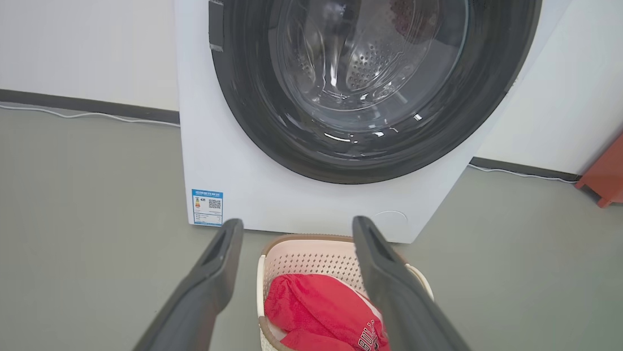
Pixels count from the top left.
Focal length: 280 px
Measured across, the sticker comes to 7 centimeters.
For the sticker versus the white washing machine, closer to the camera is the white washing machine.
